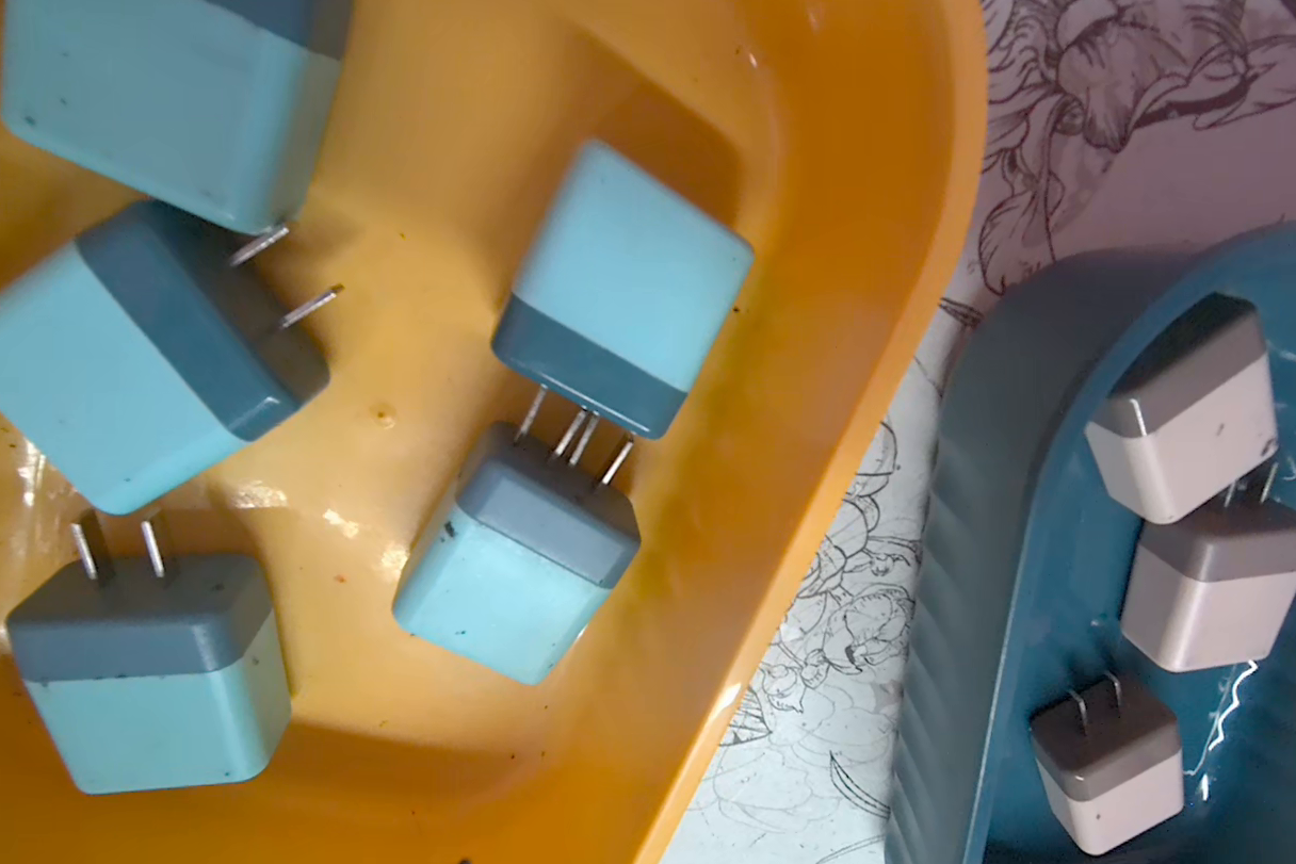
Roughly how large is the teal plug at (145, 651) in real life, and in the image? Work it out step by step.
True size ≈ 5.0 cm
Edge pixels: (129, 559), (170, 788)
Apparent size = sqrt((170 - 129)^2 + (788 - 559)^2) = 233 px
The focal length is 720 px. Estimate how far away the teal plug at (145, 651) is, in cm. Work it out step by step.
Distance from the camera = focal length * true size / apparent size = 720 * 5.0 / 233 = 15.5 cm
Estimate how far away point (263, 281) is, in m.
0.153
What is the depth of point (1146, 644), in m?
0.231
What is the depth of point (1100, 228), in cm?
19.3
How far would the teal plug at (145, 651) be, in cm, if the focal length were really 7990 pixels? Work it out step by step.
Distance from the camera = focal length * true size / apparent size = 7990 * 5.0 / 233 = 171.5 cm
